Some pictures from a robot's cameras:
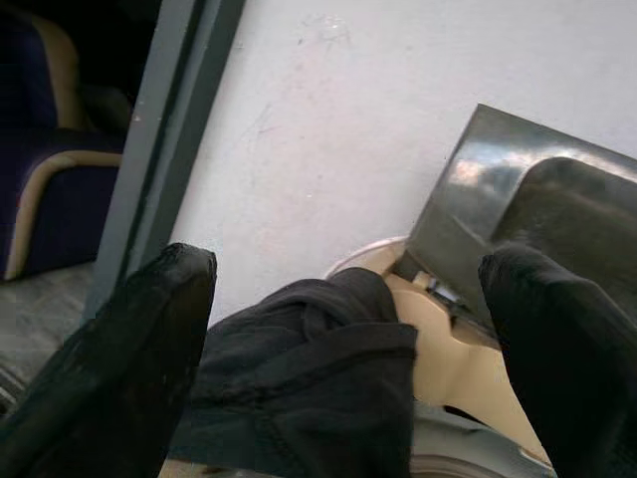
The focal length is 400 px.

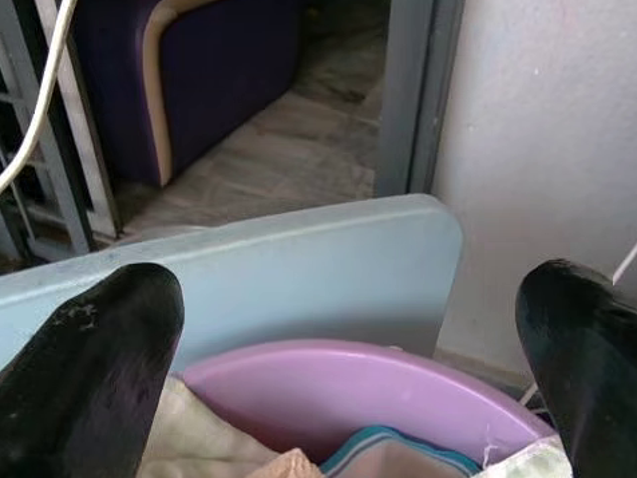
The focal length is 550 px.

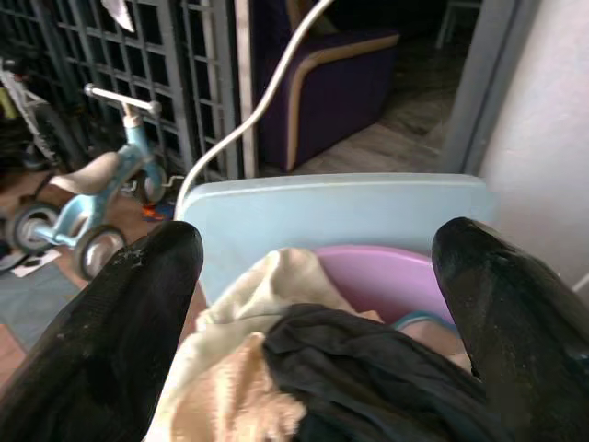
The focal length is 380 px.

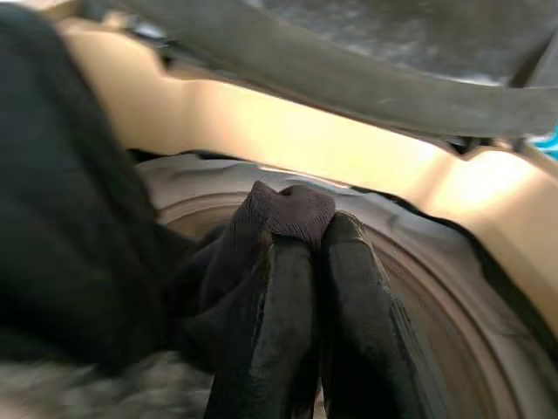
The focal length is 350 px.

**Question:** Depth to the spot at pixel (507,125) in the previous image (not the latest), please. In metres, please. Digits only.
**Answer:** 0.734

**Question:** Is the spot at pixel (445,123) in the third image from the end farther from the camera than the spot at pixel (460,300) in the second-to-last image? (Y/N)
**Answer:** Y

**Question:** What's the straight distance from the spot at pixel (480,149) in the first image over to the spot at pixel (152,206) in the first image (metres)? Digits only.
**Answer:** 0.479

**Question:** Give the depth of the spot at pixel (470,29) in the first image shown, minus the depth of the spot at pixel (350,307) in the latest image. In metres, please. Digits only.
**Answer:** 0.412

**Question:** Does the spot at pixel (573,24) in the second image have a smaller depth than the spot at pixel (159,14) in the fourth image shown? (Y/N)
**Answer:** N

